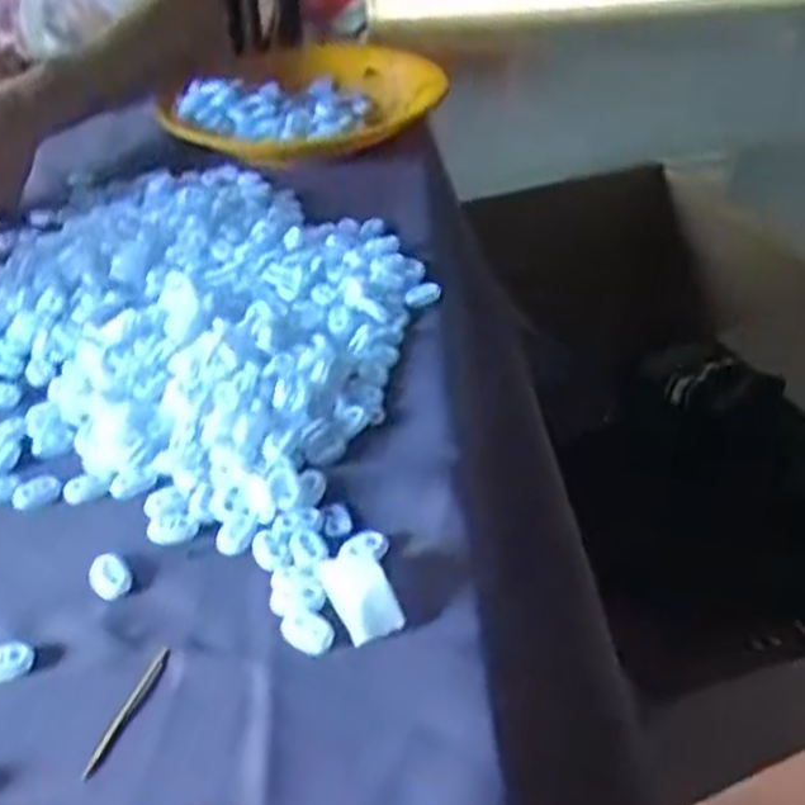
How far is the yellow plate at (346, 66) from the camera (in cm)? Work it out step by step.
Edge pixels: (160, 125), (449, 83)
Actual size ≈ 24.8 cm
Size in pixels = √((449 - 160)² + (125 - 83)²) = 292 px
Focal length ≈ 960 px
Depth = focal length × actual size / size in pixels = 960 × 24.8 / 292 = 81.5 cm
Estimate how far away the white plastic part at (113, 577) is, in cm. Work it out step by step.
Edge pixels: (110, 552), (110, 601)
Actual size ≈ 2.1 cm
Size in pixels = 601 - 552 = 49 px
Depth = focal length × actual size / size in pixels = 960 × 2.1 / 49 = 41.1 cm
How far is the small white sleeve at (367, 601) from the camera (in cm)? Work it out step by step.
Edge pixels: (344, 555), (380, 638)
Actual size ≈ 3.7 cm
Size in pixels = √((380 - 344)² + (638 - 555)²) = 90 px
Depth = focal length × actual size / size in pixels = 960 × 3.7 / 90 = 39.5 cm
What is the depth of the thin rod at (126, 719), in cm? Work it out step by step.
Edge pixels: (169, 650), (82, 779)
Actual size ≈ 5.9 cm
Size in pixels = √((169 - 82)² + (779 - 650)²) = 156 px
Depth = focal length × actual size / size in pixels = 960 × 5.9 / 156 = 36.3 cm
